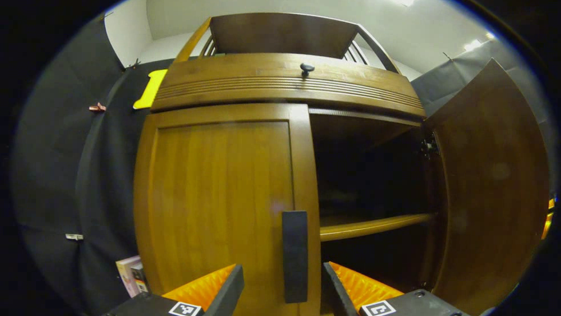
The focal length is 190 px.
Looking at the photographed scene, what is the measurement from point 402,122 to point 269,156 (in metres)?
0.286

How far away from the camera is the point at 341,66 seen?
33.1cm

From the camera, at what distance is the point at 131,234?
1.687 ft

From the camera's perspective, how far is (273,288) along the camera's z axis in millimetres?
195

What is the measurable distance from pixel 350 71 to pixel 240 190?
13.38 inches

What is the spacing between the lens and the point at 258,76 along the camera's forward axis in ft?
0.974

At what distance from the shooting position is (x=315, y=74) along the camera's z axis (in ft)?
1.020

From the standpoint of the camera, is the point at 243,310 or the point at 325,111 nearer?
the point at 243,310

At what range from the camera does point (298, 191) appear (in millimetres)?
240

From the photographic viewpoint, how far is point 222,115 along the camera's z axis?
0.261 meters

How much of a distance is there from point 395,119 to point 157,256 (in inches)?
19.67

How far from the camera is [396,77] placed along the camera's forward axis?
1.130 ft

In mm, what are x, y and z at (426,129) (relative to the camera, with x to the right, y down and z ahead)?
(309, -82, 296)

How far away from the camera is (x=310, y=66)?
0.294 metres

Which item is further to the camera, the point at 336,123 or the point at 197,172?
the point at 336,123

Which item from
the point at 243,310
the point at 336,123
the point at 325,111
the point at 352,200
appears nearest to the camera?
the point at 243,310

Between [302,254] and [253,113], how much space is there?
22.7cm

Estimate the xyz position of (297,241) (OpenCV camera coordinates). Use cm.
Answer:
(1.9, 10.7, 18.5)

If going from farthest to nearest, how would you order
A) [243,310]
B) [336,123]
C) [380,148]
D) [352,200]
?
[352,200], [380,148], [336,123], [243,310]

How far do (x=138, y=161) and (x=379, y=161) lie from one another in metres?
0.594

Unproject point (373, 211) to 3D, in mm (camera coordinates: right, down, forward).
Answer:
(287, 180, 489)

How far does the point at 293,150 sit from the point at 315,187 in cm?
6.6

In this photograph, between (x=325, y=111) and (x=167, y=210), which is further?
(x=325, y=111)
